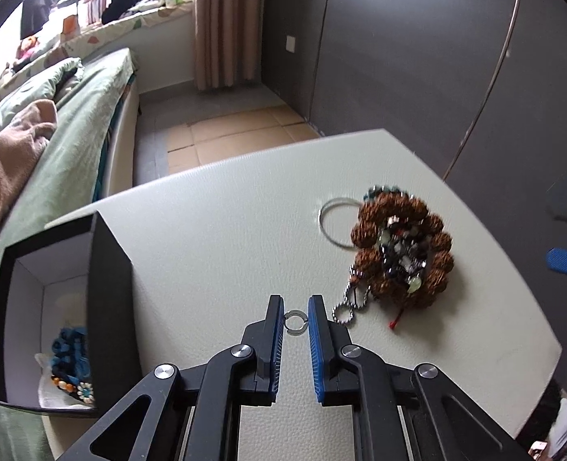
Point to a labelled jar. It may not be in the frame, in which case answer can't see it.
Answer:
can't see it
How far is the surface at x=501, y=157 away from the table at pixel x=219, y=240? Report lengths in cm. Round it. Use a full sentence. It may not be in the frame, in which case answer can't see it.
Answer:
The straight-line distance between the surface at x=501, y=157 and the table at pixel x=219, y=240 is 60 cm.
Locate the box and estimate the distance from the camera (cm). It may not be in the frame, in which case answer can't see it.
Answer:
x=109, y=280, 12 cm
